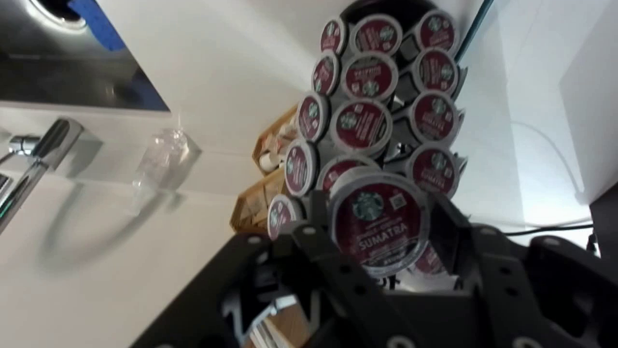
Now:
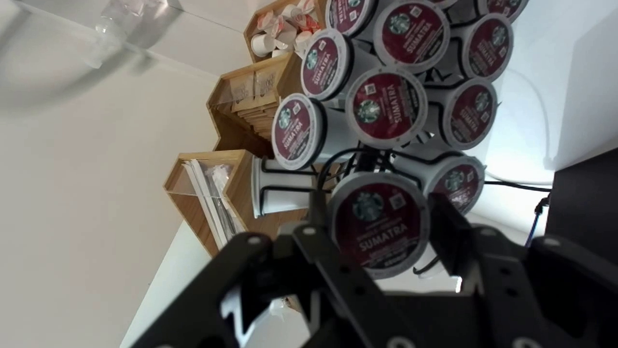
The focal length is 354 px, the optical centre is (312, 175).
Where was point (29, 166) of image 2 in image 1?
[85, 318]
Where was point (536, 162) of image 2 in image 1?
[568, 201]
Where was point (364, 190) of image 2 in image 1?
moved
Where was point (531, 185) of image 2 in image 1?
[572, 224]
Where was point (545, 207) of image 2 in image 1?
[595, 243]
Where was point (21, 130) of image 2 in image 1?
[78, 286]
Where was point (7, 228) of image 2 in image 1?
out of view
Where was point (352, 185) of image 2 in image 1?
moved
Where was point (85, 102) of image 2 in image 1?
[129, 248]
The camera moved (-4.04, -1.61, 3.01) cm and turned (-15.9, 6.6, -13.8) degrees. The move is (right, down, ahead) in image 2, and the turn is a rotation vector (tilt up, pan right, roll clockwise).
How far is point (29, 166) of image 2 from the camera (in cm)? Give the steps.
Match in image 1: (85, 318)
Lens distortion: small
Without the rotation = (85, 318) rotated by (15.9, -6.6, 13.8) degrees = (19, 157)
Parallax in x = 19 - 29 = -10 px
Pixels from centre = 19 - 312 = -293 px
Depth = (focal length × move right - pixels from centre × move ahead) / parallax = (354 × (-4.04) - (-293) × 3.01) / (-10) = (-1430.16 - (-881.93)) / (-10) = -548.23 / (-10) = 54.8 cm
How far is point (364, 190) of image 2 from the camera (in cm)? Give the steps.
Match in image 1: it moved, so can't triangulate
Depth by eye ≈ 15.1 cm
